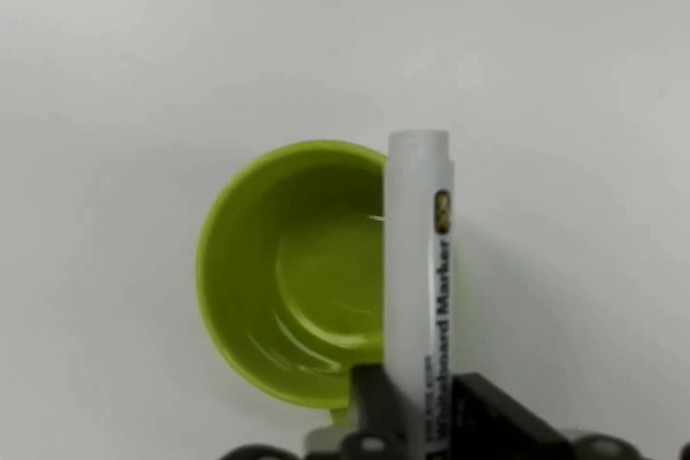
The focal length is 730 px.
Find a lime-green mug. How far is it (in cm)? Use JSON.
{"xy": [289, 281], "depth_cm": 31.6}
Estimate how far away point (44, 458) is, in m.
0.378
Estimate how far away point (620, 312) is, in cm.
30.2
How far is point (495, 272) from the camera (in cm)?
31.1
